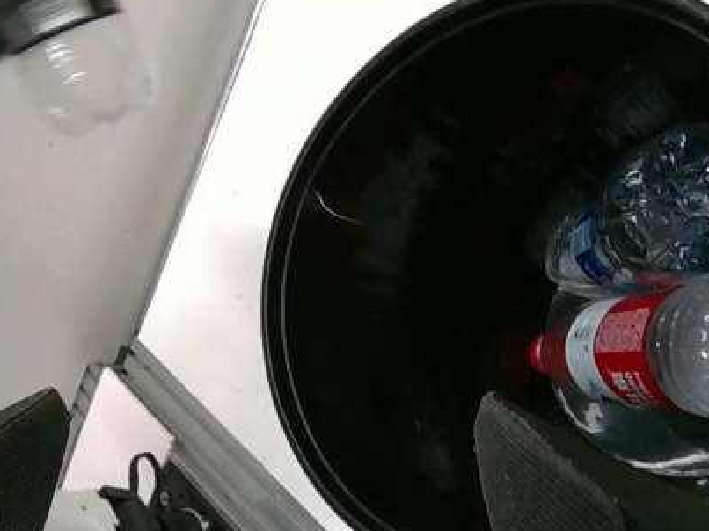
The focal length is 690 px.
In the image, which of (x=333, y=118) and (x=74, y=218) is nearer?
(x=333, y=118)

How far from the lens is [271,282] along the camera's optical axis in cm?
34.7

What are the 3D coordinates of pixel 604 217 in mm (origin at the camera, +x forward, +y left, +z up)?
(321, -111, 21)

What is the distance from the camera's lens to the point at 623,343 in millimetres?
345

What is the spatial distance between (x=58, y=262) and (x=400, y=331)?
0.609 metres

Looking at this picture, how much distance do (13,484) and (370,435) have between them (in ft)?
0.813

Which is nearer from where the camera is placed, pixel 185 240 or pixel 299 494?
pixel 299 494

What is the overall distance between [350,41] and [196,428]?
1.506ft

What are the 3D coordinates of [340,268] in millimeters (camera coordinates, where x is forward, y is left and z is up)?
(372, 8, -2)

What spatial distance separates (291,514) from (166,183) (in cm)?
47.7

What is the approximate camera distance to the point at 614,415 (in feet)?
1.270

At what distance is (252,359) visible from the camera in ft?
2.424

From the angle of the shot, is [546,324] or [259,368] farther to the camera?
[259,368]

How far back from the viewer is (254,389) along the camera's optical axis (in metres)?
0.729

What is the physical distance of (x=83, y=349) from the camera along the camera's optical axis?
36.60 inches

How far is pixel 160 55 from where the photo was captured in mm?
848

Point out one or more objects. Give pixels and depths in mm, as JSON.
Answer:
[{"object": "red-labelled bottle", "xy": [669, 345], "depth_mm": 319}, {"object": "blue-labelled bottle", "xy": [650, 213], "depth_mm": 307}]

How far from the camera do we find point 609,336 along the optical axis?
0.357 meters
